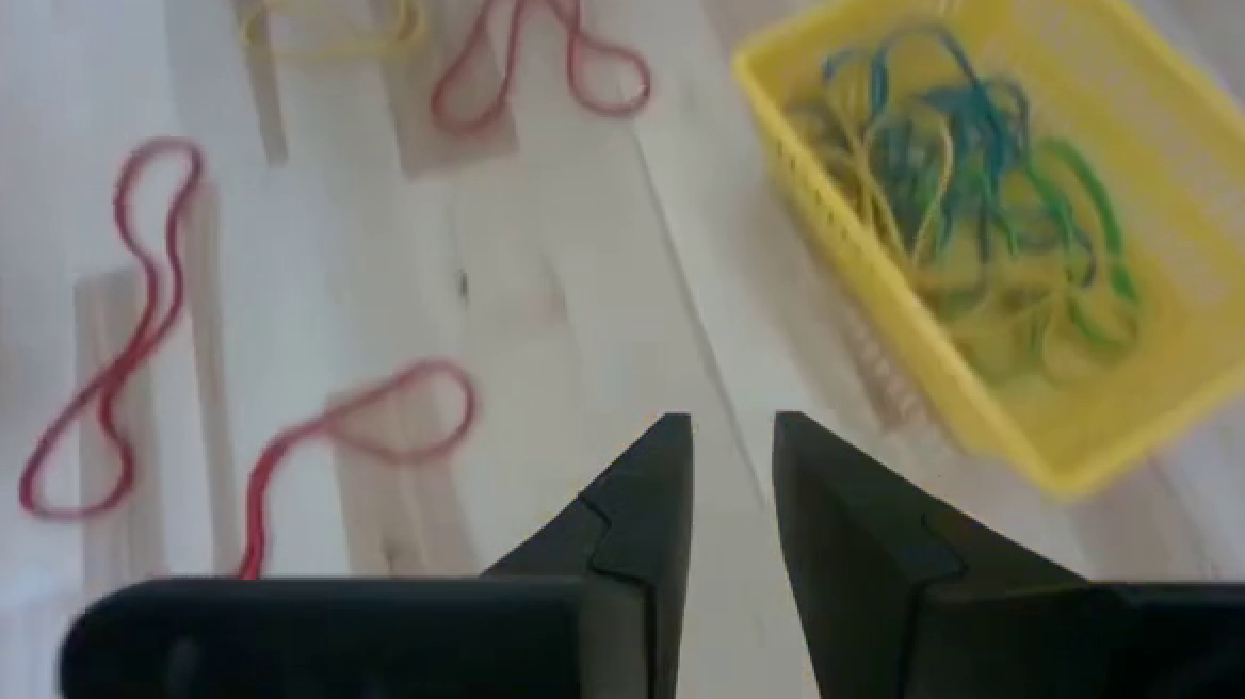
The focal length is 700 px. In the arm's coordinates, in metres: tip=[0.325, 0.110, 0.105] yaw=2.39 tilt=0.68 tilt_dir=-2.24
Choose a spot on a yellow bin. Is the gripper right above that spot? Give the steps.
Yellow bin: pixel (1235, 229)
Spot straight below the gripper: (725, 496)
Gap right in the picture: about 0.152 m
Gap up in the picture: about 0.074 m
Picture right, in the arm's axes = (cos(yaw), sin(yaw)) = (cos(2.39), sin(2.39)) = (-0.731, 0.683)
Picture up, in the arm's axes = (-sin(yaw), cos(yaw)) = (-0.683, -0.731)
Move = gap right * picture right + gap up * picture up = 0.152 * (-0.731, 0.683) + 0.074 * (-0.683, -0.731) = (-0.162, 0.050) m
Target = tip + move = (0.325, 0.110) + (-0.162, 0.050) = (0.163, 0.160) m
Distance to move = sqrt((-0.162)^2 + 0.050^2) = 0.170 m
Lined up (within 0.02 m)? 0.170 >= 0.02, so no
